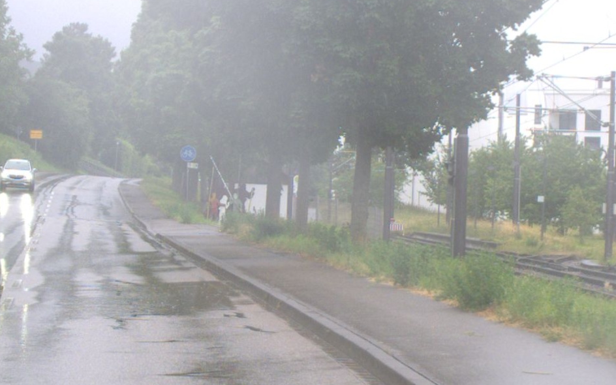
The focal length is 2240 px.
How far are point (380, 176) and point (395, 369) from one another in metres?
26.9

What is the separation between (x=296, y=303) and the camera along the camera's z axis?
28.4 meters

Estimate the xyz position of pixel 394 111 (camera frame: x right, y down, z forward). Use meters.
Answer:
(1.67, -1.55, 43.46)

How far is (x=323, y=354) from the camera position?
20633 millimetres

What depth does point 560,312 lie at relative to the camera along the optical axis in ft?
72.9

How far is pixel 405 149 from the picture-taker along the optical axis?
4401 centimetres

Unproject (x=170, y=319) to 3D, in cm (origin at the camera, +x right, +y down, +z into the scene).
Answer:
(-160, 147, 2592)

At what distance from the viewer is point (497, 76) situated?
141 ft

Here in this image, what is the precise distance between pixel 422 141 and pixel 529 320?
2084cm

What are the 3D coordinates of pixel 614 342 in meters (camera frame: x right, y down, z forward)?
(2.63, 1.28, 19.33)

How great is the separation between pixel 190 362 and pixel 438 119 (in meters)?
24.5

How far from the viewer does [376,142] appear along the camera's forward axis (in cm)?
4601

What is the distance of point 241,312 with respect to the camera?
27435 mm

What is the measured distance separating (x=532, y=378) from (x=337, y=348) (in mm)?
5428

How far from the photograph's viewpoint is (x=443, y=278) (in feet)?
102

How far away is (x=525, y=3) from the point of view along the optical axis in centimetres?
4261
